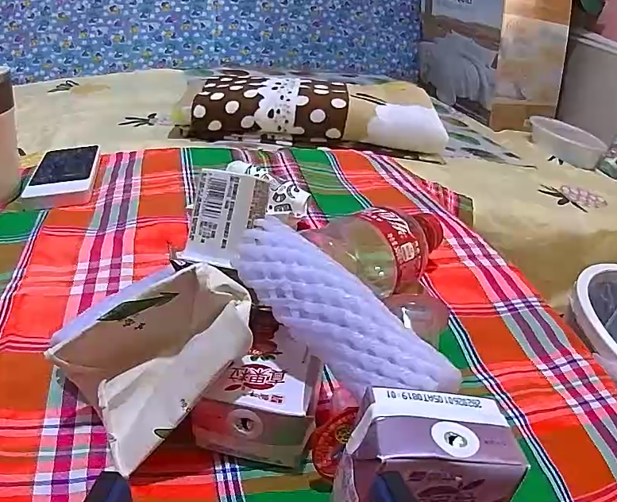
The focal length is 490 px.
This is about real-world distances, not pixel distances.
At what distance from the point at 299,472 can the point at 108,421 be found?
0.087 metres

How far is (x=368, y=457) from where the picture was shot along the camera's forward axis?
133 mm

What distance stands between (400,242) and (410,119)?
64.8 centimetres

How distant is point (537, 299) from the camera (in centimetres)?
35.3

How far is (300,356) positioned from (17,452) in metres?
0.143

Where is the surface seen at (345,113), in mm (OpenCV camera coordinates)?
(70, -250, 865)

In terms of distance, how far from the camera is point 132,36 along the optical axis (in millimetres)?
1314

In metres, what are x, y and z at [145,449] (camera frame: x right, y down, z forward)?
(-0.065, 0.078, 0.175)

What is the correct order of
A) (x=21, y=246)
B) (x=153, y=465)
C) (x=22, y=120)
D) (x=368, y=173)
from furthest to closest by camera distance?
1. (x=22, y=120)
2. (x=368, y=173)
3. (x=21, y=246)
4. (x=153, y=465)

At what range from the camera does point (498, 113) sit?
51.65 inches

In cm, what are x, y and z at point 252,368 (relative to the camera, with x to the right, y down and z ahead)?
(-2.4, 5.1, 20.9)

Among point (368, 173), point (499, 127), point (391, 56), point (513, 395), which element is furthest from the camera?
point (391, 56)

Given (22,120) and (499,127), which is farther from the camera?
(499,127)

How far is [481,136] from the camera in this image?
122.1 cm

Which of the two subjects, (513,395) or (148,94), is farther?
(148,94)

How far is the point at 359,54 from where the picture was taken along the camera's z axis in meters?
1.548

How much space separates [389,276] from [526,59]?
126.8 cm

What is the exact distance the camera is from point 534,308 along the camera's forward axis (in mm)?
342

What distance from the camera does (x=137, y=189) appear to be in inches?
17.37

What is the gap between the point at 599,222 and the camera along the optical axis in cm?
81.1

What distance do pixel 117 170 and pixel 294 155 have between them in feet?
0.613

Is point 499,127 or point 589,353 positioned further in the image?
point 499,127

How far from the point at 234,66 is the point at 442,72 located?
0.646 meters
